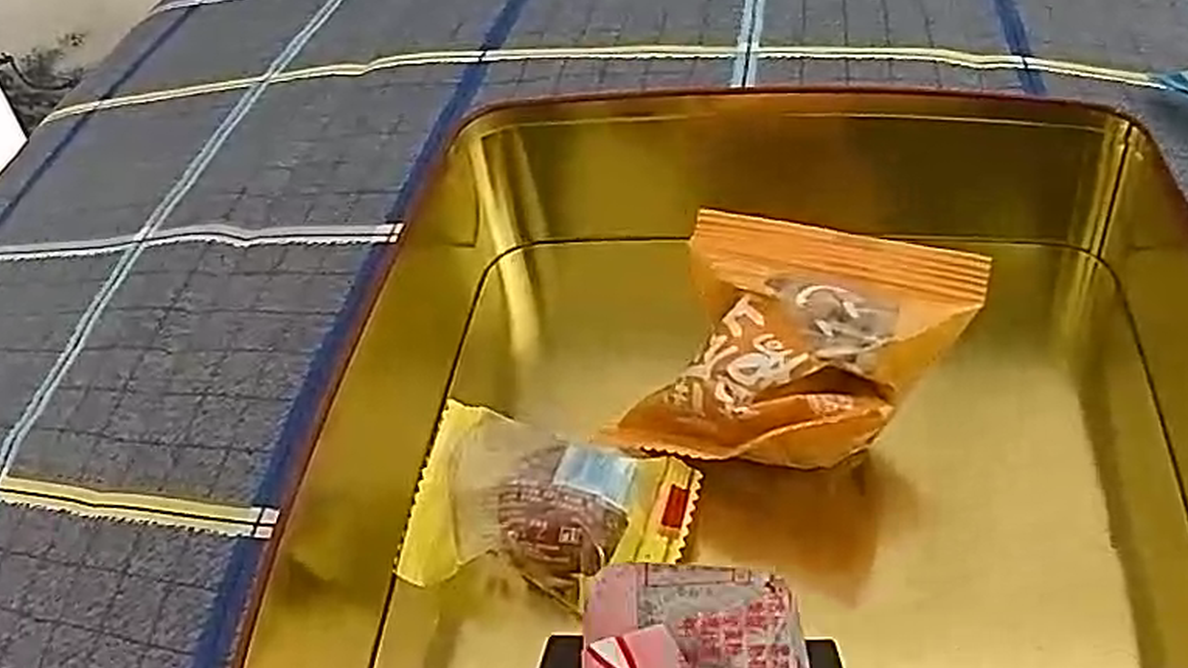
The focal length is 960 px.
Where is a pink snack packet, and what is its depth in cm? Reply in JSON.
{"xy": [687, 656], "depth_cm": 10.5}
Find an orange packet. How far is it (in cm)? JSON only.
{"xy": [808, 361], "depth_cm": 18.5}
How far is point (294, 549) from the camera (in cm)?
15.3
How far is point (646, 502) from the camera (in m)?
0.190
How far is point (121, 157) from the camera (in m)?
0.342
